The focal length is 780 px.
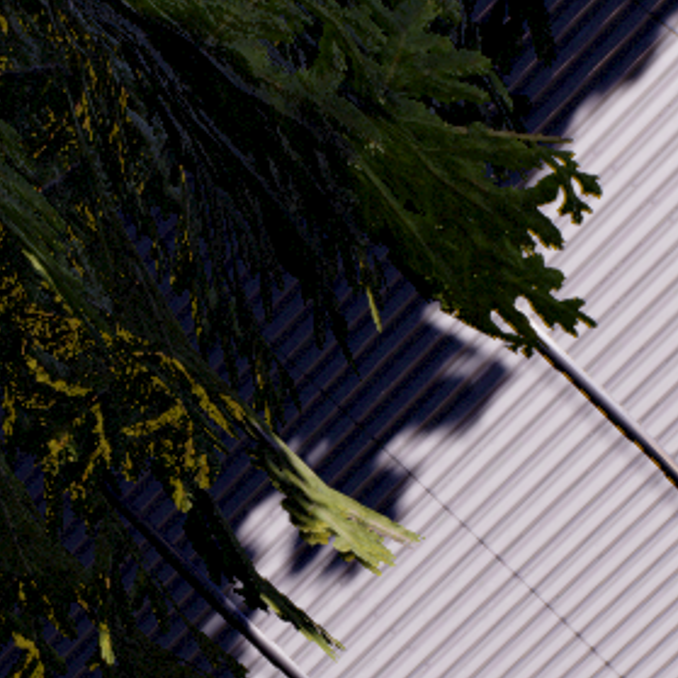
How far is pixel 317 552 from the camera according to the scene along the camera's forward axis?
5942 mm

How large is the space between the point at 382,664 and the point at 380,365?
2.33 meters

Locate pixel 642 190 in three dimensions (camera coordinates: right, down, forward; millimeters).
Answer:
(2099, -991, 6424)

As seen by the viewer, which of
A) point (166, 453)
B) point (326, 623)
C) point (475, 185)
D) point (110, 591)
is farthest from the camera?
point (326, 623)

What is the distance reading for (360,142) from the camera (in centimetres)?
243

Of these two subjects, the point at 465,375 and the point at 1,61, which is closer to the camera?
the point at 1,61

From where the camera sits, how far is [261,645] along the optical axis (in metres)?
5.79

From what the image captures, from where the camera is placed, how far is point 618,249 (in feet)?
20.9

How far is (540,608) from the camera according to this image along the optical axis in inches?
244

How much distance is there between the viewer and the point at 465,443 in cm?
614

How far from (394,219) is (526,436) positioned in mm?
2850

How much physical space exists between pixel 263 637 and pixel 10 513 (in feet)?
7.21

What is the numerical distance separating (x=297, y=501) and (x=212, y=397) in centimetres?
78

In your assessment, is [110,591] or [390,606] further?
[390,606]

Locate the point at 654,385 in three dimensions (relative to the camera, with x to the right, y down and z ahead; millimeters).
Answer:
(2259, 410, 6357)

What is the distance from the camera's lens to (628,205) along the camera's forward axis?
6404 millimetres

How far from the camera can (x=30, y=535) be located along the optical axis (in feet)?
17.0

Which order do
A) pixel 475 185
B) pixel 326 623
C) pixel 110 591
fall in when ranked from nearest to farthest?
pixel 475 185 < pixel 110 591 < pixel 326 623

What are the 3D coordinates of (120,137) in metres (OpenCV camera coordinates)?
(-1.34, -1.19, 4.74)

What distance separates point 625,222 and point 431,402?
1877 millimetres

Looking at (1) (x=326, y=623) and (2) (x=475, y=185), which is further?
(1) (x=326, y=623)

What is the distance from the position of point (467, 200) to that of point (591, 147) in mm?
3435

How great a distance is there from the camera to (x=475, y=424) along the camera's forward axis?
616 cm
